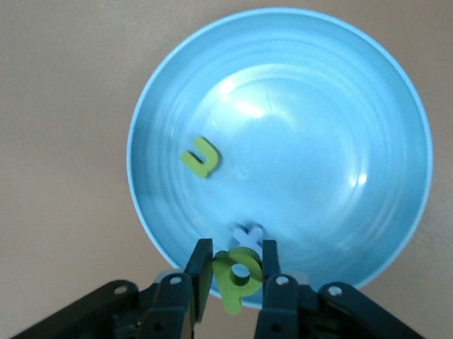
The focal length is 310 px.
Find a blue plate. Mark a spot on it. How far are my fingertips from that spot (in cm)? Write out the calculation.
Where the fingertips would meet: pixel (236, 268), depth ≈ 16.4 cm
Blue plate: pixel (313, 117), depth ≈ 21.4 cm
Ahead = object depth − fingertip depth = 21.4 − 16.4 = 5.0 cm
Right of the fingertips ≈ 5.1 cm
Down from the fingertips ≈ -8.7 cm
Straight-line distance = √(ahead² + right² + down²) = √(5.0² + 5.1² + (-8.7)²) = 11.3 cm
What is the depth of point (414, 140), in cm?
19.7
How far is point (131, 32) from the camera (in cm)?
22.0
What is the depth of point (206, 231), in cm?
22.6
